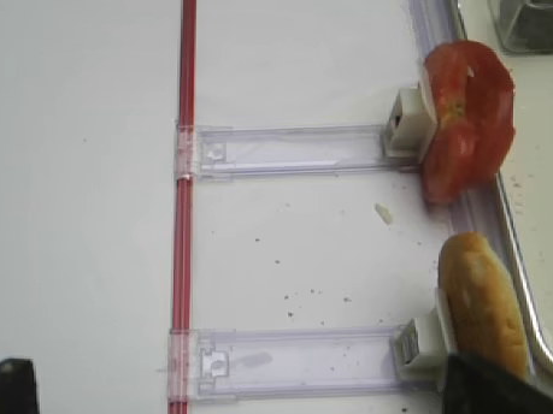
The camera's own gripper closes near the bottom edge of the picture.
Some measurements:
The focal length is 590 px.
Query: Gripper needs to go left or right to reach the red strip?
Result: The red strip lies to the gripper's left.
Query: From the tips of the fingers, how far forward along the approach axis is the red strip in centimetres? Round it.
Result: The axial distance from the jaws to the red strip is 21 centimeters.
